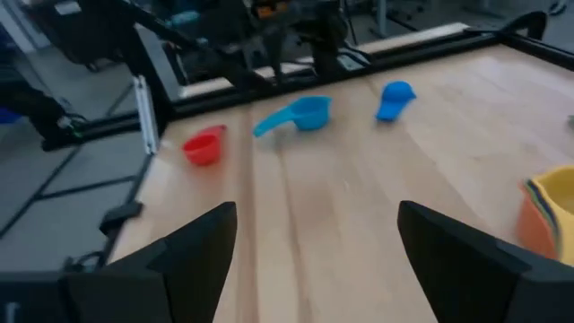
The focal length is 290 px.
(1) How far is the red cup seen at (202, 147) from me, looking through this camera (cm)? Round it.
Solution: around 47 cm
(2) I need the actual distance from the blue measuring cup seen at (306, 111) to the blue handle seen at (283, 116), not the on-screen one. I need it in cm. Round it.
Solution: around 4 cm
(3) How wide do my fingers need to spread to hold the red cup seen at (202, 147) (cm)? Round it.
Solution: around 6 cm
